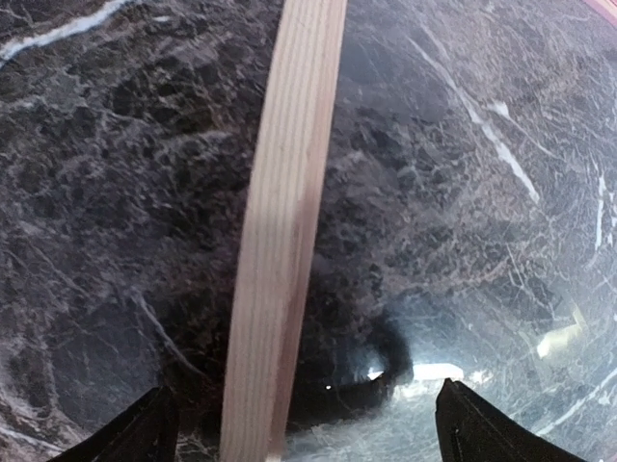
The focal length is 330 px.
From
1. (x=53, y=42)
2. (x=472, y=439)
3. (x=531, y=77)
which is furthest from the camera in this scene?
(x=531, y=77)

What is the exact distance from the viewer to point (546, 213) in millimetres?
115

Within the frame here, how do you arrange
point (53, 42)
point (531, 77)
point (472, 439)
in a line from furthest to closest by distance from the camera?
point (531, 77) > point (53, 42) > point (472, 439)

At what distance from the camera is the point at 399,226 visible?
0.11 metres

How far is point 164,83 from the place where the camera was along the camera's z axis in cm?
9.9

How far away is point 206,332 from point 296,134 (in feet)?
0.22

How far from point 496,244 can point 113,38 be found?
16.7cm

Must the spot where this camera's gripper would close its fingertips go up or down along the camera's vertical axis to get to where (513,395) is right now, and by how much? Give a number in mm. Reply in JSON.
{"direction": "down", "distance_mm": 20}

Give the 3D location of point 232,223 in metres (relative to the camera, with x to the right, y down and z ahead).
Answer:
(-0.021, -0.003, 0.102)

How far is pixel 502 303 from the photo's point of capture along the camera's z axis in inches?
4.46

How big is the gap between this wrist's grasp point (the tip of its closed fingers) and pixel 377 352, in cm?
3.1

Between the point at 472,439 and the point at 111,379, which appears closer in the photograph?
the point at 472,439

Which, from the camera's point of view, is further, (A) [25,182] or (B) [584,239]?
(B) [584,239]

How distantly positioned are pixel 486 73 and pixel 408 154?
0.184 ft

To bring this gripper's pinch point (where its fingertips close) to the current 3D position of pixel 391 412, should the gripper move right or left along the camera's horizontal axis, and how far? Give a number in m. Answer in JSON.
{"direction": "right", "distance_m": 0.032}

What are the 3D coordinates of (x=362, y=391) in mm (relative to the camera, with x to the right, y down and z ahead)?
(22, 57, 107)

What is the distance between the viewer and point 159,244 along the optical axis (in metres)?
0.10

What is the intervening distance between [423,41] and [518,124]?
0.05 m

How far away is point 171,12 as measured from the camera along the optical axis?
0.10m

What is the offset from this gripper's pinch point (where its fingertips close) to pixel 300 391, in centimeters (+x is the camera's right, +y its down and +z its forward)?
(-0.2, 0.1, 1.3)

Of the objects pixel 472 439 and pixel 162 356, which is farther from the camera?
pixel 162 356

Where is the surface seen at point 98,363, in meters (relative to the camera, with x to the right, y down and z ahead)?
(-0.073, 0.047, 0.098)

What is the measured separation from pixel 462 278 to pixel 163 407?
0.11m

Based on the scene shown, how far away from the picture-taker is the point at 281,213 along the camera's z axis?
3.64 inches

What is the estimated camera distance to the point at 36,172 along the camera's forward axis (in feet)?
0.31

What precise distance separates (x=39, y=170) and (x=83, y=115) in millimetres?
27

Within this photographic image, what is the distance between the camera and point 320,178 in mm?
102
